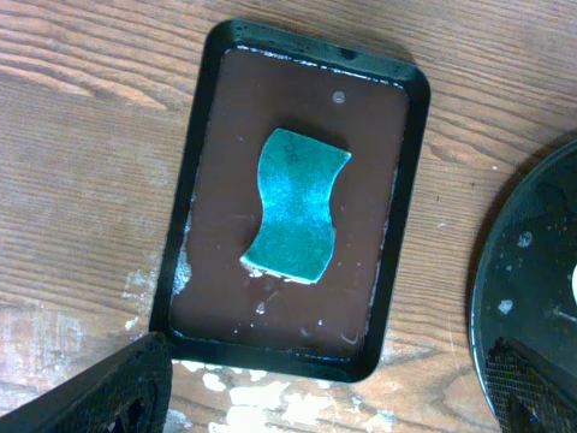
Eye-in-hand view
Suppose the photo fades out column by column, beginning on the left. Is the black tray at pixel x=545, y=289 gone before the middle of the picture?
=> no
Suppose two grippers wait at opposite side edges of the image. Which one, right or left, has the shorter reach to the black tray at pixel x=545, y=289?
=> right
